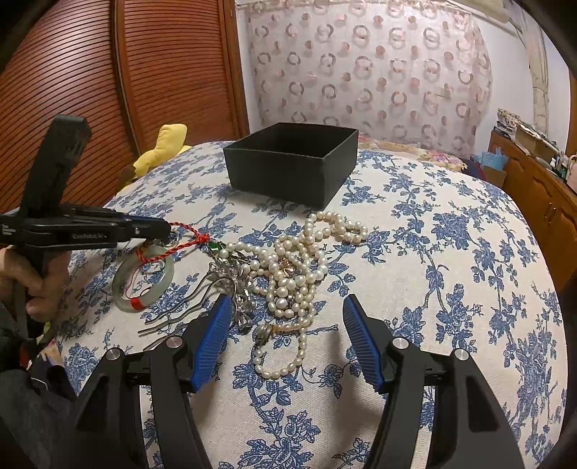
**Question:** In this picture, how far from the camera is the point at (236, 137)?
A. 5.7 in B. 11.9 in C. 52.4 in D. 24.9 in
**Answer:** C. 52.4 in

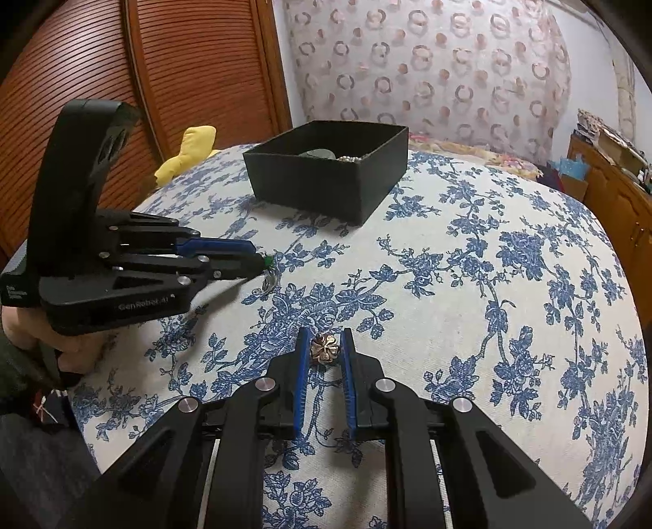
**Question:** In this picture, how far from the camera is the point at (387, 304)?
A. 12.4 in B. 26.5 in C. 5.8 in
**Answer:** C. 5.8 in

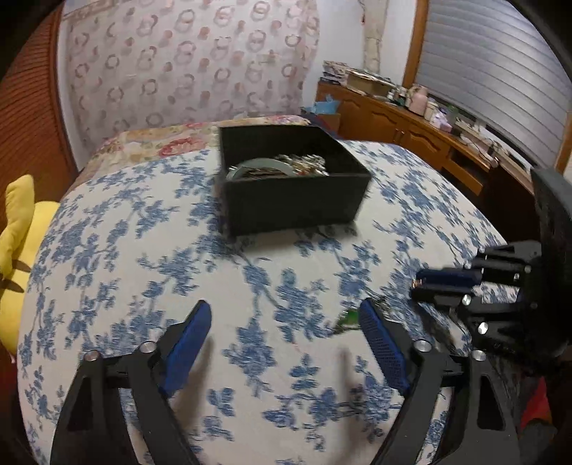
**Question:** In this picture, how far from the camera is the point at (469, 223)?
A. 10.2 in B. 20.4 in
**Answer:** A. 10.2 in

